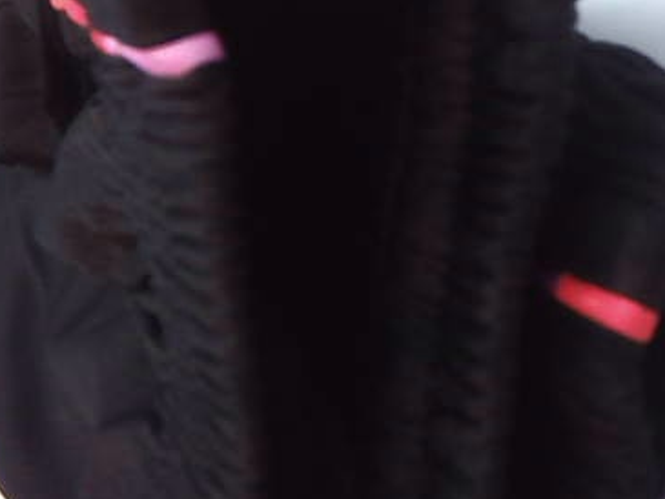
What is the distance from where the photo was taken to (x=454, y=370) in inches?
3.04

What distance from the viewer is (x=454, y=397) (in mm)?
78

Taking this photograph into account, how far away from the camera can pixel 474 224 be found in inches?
2.94

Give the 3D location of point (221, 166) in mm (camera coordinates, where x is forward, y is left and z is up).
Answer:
(74, 10, 7)

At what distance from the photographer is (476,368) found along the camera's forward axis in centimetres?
7.6

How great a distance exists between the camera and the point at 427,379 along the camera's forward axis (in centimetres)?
7.8

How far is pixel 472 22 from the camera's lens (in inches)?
2.80

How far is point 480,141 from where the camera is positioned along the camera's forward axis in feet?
0.24

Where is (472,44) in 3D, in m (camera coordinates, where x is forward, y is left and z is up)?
(0.072, -0.012, 0.018)

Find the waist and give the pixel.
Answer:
(385, 250)

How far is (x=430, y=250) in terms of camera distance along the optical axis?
76mm
